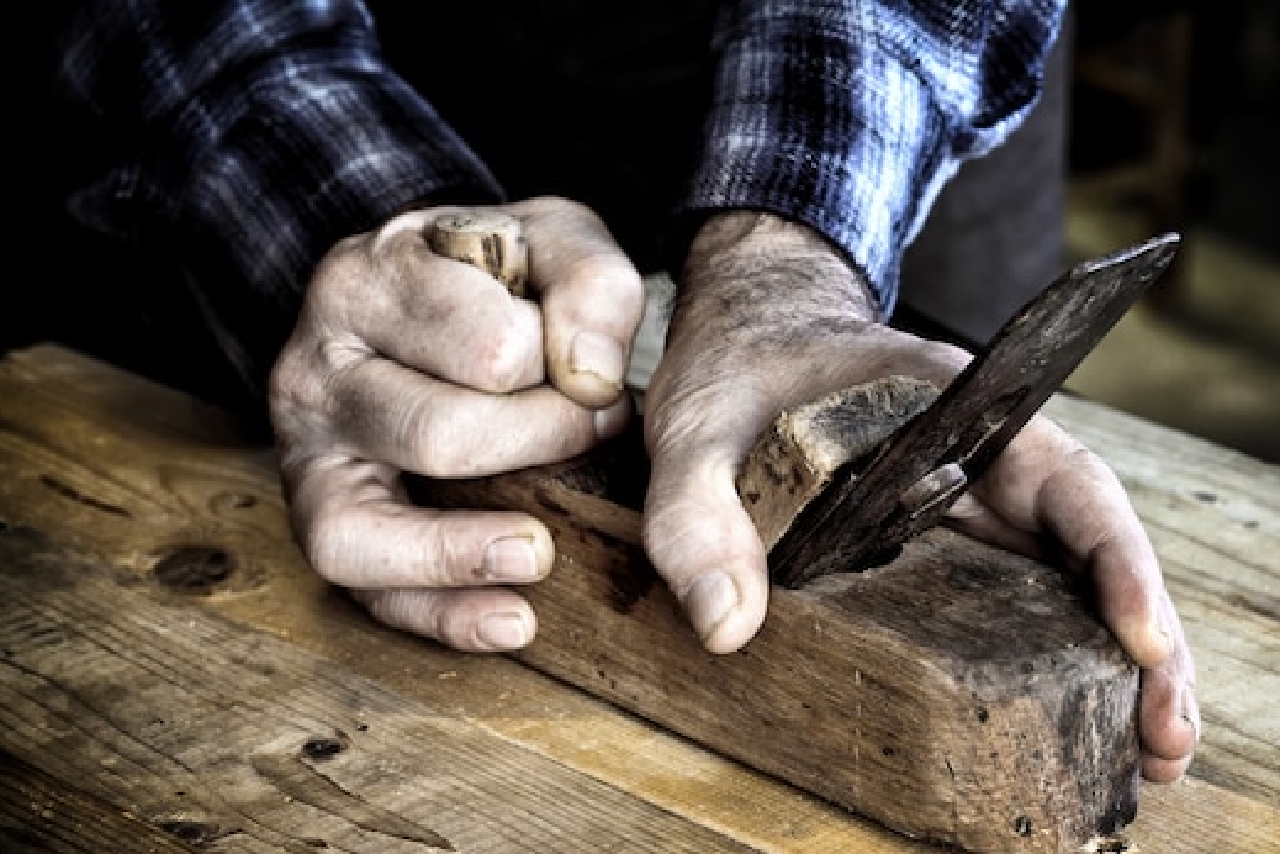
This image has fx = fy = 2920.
Question: depth from camera for the rusty metal blade
Report lengths in cm. Tell me briefly.
Answer: 71.0cm, roughly.

Question: quick q: the wooden hand plane under 50cm from the cam? (yes/no)
Answer: no

Question: From where this photo was taken, how far away is the spot at (408,174) in cm? Tell me briefly.
Answer: 95.1cm.

Question: Give me the direct distance from the rusty metal blade @ (968,420) to the wooden hand plane @ (881,623). Report lengths in cm. Tell me briefly.
Answer: Just about 5.5cm.

